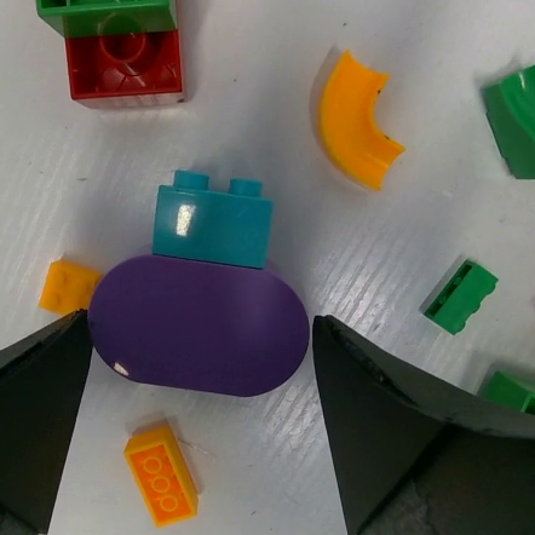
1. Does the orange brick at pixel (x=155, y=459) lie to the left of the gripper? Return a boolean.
True
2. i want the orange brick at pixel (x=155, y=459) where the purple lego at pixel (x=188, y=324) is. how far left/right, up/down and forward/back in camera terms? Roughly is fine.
Right 1 centimeter, up 5 centimeters, back 3 centimeters.
